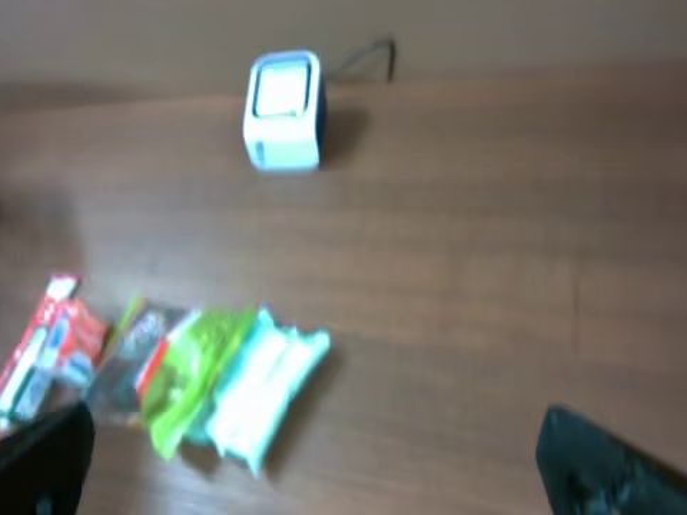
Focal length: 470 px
### The gripper tips — how far from the green packet seen at (199,355)?
[1] 34.0 centimeters [2] 70.4 centimeters
1

